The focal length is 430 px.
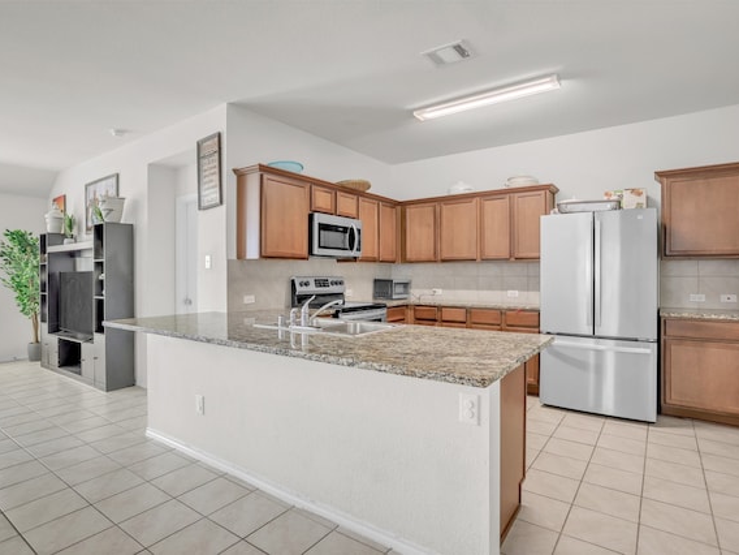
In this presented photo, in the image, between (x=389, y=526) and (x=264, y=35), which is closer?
(x=389, y=526)

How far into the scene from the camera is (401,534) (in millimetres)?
1920

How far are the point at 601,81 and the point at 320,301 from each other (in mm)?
3237

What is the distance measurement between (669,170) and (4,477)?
571cm

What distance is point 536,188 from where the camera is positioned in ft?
14.9

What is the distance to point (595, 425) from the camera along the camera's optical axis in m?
3.54

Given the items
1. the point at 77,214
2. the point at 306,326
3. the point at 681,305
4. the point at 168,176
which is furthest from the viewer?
the point at 77,214

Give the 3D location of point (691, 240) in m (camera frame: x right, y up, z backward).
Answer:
(2.81, 0.32, -3.74)

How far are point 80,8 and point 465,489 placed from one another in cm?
322

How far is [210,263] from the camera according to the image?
3974 millimetres

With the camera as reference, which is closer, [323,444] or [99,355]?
[323,444]

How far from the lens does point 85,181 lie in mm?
5688

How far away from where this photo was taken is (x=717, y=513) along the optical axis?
86.7 inches

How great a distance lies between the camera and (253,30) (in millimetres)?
2698

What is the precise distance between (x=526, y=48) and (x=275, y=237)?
2429 mm

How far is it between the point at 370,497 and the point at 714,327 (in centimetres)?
320

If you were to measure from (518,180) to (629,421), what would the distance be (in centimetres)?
261

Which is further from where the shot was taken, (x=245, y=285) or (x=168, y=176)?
(x=168, y=176)

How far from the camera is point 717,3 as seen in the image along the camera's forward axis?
2.41m

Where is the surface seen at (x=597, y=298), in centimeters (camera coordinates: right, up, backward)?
(199, -19, -375)

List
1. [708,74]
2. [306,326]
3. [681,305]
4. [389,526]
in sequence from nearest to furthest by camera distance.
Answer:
[389,526] → [306,326] → [708,74] → [681,305]

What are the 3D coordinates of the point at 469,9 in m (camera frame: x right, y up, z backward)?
(0.57, 1.54, -2.47)

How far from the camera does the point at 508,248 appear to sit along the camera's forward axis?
476cm
